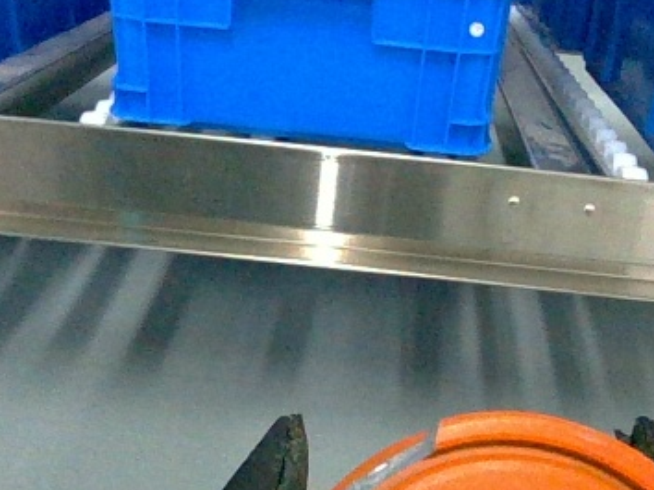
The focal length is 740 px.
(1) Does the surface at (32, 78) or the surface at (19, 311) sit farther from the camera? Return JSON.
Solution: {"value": "surface at (19, 311)"}
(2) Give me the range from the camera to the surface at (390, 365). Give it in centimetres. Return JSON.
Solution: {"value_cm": 89.9}
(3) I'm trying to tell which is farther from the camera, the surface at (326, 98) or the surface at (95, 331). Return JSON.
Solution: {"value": "surface at (95, 331)"}
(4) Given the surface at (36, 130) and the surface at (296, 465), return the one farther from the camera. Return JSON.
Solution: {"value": "surface at (36, 130)"}
